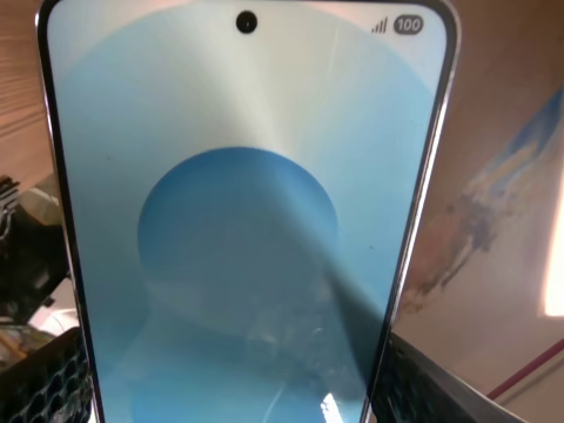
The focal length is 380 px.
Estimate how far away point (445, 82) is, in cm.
6.4
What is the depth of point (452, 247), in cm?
252.1
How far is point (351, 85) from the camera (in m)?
0.064
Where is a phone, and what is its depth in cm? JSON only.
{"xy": [247, 112], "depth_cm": 6.6}
